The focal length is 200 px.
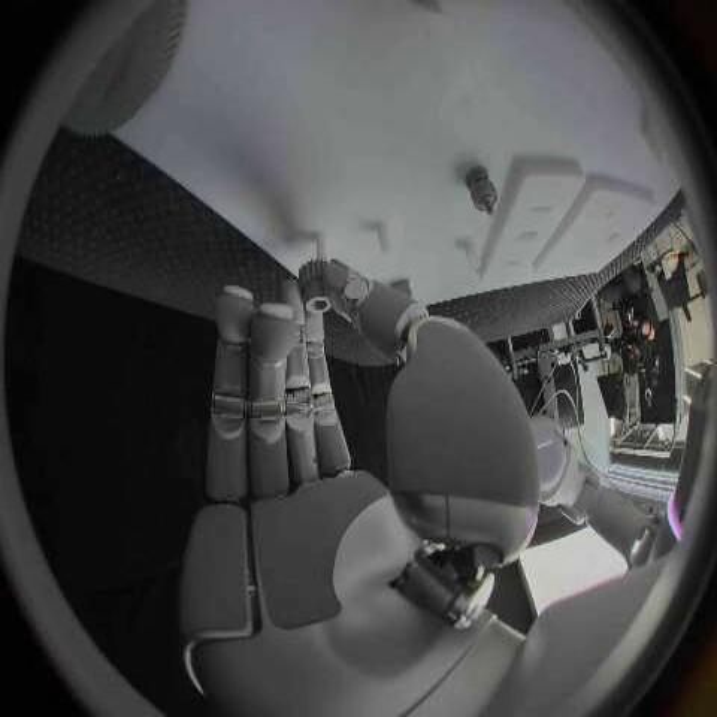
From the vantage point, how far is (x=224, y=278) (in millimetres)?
146

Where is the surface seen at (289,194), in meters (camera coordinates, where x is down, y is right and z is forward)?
(-0.068, -0.033, 0.089)

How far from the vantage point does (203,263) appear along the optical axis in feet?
0.401

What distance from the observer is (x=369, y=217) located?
0.364ft

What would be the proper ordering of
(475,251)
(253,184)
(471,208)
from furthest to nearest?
(475,251)
(471,208)
(253,184)

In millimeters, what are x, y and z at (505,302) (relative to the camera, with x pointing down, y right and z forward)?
(-70, 240, 260)

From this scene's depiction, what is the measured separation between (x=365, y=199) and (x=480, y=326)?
14.93 inches

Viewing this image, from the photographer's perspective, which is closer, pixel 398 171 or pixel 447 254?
pixel 398 171

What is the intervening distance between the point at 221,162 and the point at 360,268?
0.117 meters

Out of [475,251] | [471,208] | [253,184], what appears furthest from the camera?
[475,251]

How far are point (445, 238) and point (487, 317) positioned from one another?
26.7 cm

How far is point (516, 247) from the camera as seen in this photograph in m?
0.124

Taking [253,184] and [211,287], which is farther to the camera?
[211,287]

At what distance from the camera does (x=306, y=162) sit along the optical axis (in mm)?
75

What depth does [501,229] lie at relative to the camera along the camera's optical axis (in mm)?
108

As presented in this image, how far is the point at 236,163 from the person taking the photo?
6.6cm

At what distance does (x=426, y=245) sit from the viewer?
0.139 m

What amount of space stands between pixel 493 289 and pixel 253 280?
0.886 ft

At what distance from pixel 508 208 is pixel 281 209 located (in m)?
0.138

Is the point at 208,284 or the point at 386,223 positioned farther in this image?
the point at 208,284

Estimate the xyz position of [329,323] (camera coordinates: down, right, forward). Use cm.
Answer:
(-3.8, -3.3, 27.5)

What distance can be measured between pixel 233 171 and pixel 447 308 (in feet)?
0.921

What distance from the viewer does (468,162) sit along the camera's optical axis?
0.074 meters
